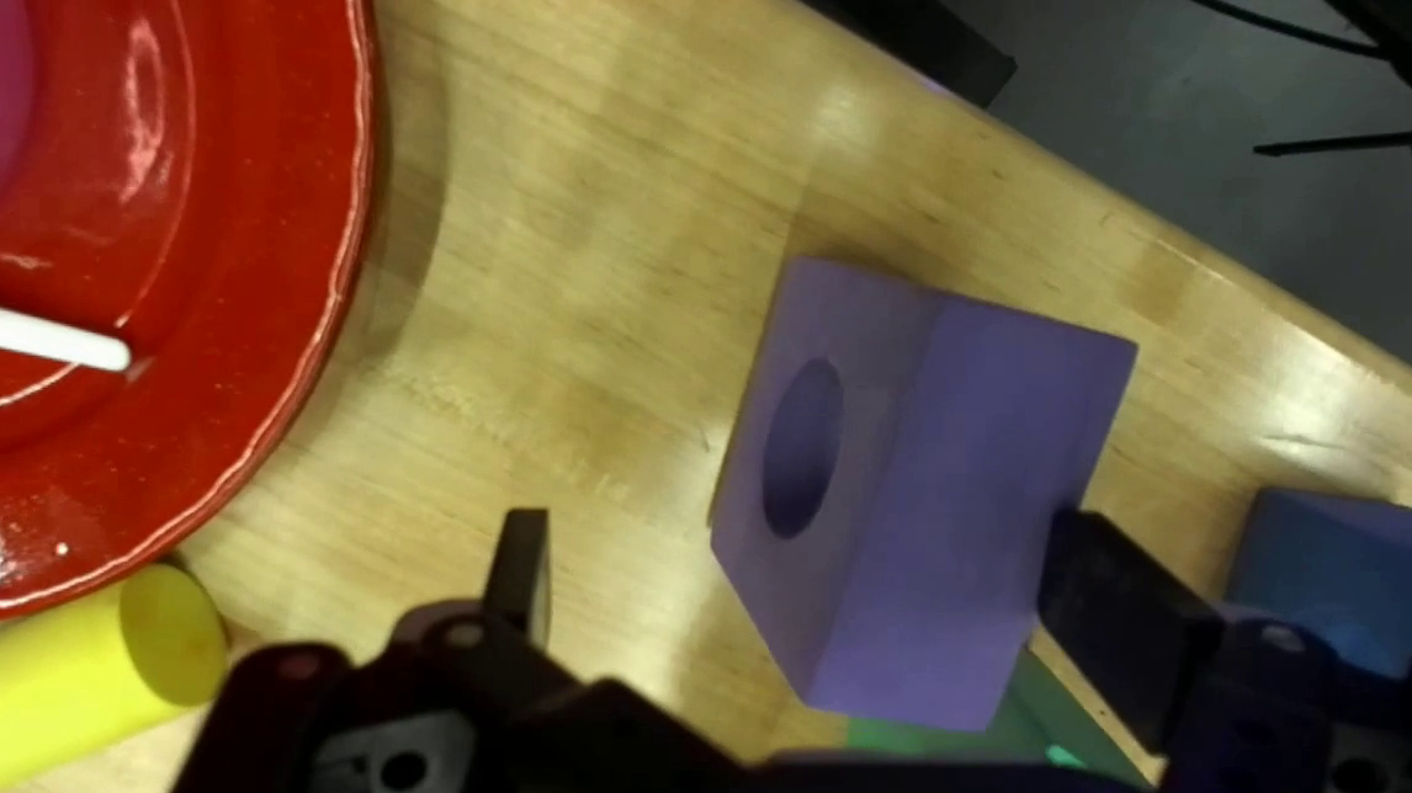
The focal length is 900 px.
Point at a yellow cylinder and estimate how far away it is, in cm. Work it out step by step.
Pixel: (85, 672)
Edge pixels: (15, 623), (71, 759)
Span in pixels = √((71 − 15)² + (759 − 623)²) = 147 px
Physical span ≈ 3.6 cm
Distance = focal length × physical span ÷ span in pixels = 900 × 3.6 ÷ 147 = 22.0 cm
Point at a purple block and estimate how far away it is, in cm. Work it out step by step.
Pixel: (929, 408)
Edge pixels: (837, 710), (964, 299)
Span in pixels = √((964 − 837)² + (710 − 299)²) = 430 px
Physical span ≈ 7.5 cm
Distance = focal length × physical span ÷ span in pixels = 900 × 7.5 ÷ 430 = 15.7 cm
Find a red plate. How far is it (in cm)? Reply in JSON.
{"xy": [36, 469], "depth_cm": 21.9}
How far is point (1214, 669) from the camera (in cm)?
10.5
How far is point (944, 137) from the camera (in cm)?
21.0
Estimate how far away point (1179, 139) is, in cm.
116.7
